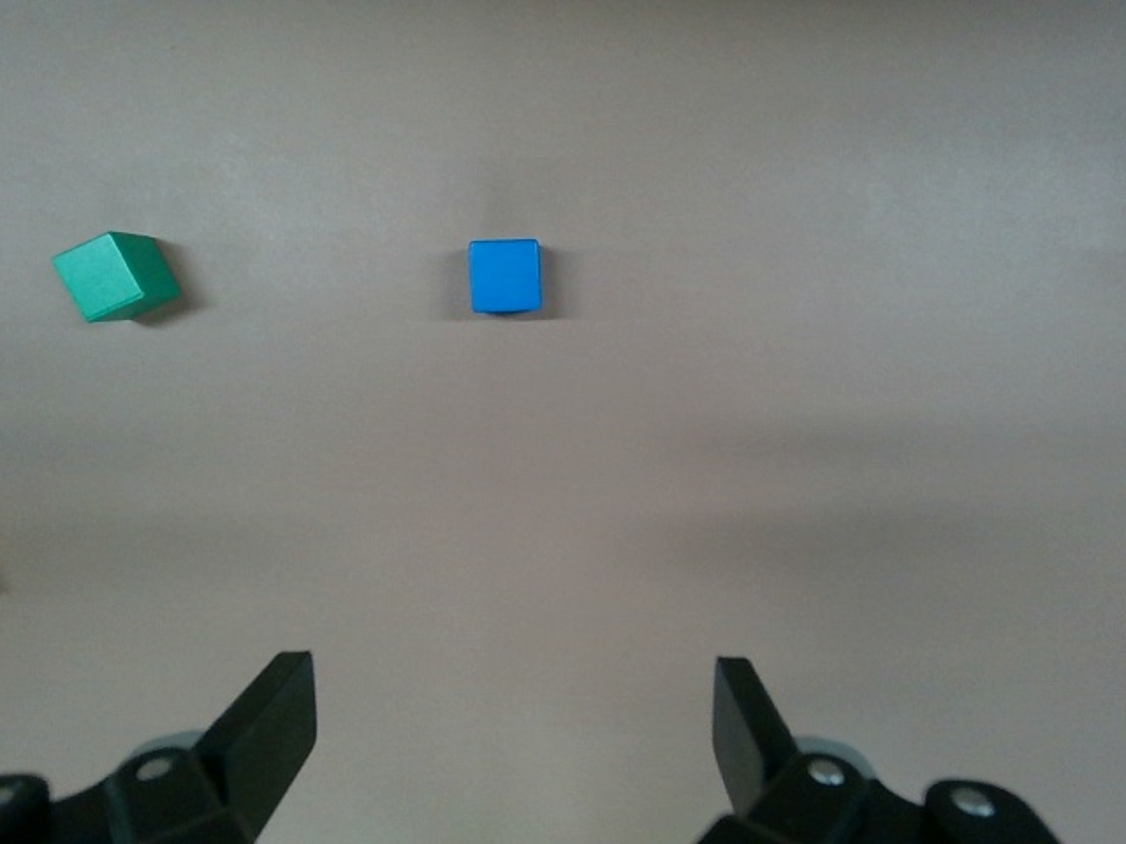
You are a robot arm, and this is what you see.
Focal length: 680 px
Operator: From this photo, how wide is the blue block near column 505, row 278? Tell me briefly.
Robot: Somewhere near 5.1 cm.
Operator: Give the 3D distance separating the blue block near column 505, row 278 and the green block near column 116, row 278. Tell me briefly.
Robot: Approximately 27.6 cm.
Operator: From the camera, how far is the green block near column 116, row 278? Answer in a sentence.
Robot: I'd estimate 47.7 cm.
